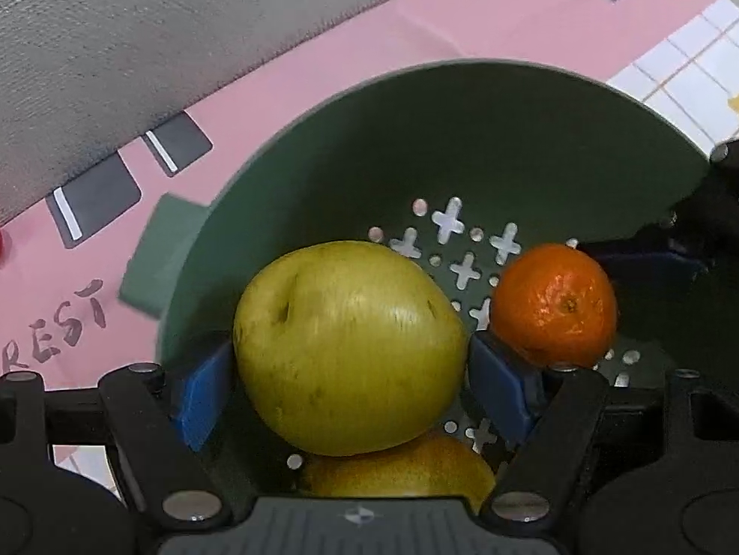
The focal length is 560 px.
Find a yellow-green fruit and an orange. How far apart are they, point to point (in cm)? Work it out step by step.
Yellow-green fruit: pixel (348, 343), depth ~ 10.9 cm
Orange: pixel (552, 310), depth ~ 16.8 cm
Difference across the image ~ 6.3 cm
Depth difference = 16.8 - 10.9 = 5.9 cm
Total distance = sqrt(difference across the image**2 + depth difference**2) = sqrt(6.3**2 + 5.9**2) = 8.6 cm
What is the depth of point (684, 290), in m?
0.16
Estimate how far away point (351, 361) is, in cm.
10.9
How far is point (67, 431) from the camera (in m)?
0.08
